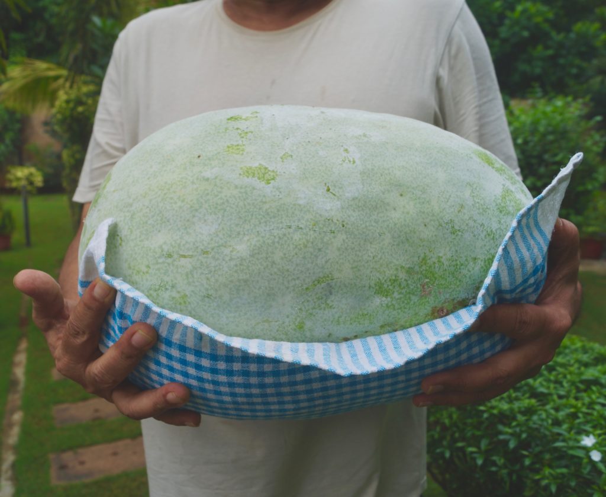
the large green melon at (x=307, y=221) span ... 0.39 m
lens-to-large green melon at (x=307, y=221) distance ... 0.81 m
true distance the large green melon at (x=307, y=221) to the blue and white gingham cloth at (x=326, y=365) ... 0.13 m
